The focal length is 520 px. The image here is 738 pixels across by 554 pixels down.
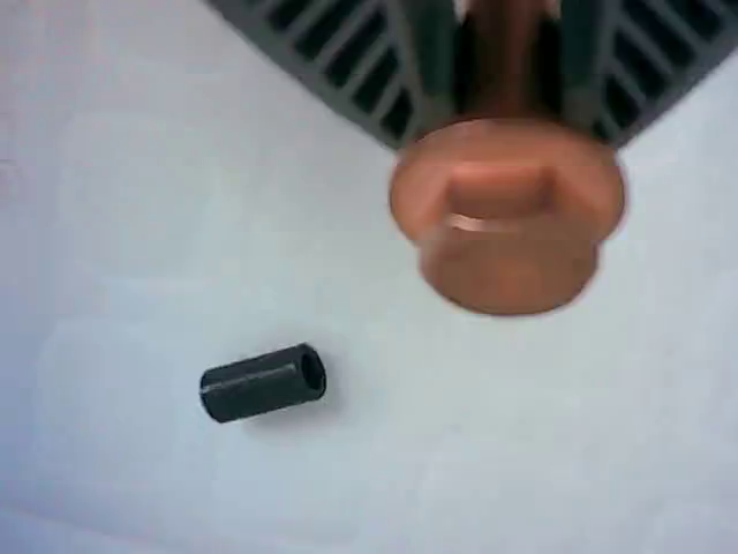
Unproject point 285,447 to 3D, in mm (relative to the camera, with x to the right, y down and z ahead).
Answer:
(-48, 99, 304)

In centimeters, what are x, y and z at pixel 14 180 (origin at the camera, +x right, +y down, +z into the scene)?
(-20.4, -5.6, 30.1)

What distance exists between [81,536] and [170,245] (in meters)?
0.16

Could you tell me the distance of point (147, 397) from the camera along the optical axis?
29.5cm

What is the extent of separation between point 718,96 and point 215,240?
0.36m

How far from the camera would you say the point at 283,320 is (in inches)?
12.47

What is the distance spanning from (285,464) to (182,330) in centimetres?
9.8

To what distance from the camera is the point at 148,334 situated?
301 millimetres

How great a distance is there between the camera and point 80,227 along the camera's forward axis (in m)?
0.30

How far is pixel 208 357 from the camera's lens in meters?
0.30

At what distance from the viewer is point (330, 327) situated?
0.32 meters

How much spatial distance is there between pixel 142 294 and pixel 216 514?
0.430ft

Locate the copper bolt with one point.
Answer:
[506,214]

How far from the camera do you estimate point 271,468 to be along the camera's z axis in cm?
30.1

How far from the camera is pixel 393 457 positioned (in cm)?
31.4
